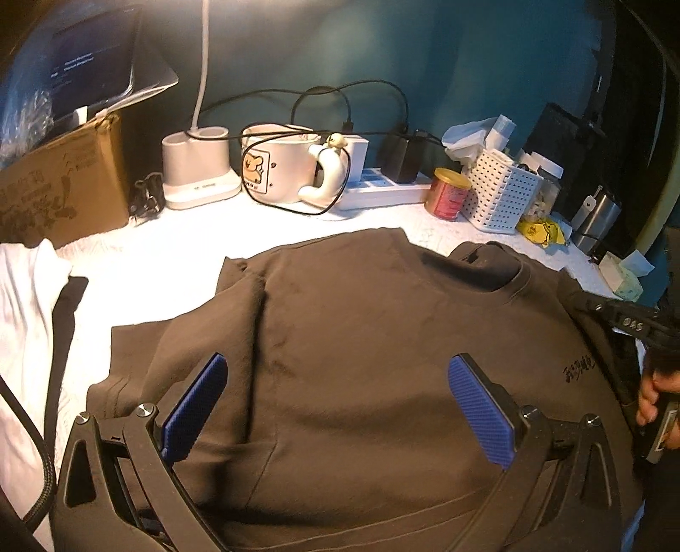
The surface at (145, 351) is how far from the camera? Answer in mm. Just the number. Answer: 135
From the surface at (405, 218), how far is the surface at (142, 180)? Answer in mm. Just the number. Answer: 353
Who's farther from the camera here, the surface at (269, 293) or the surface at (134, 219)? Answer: surface at (134, 219)
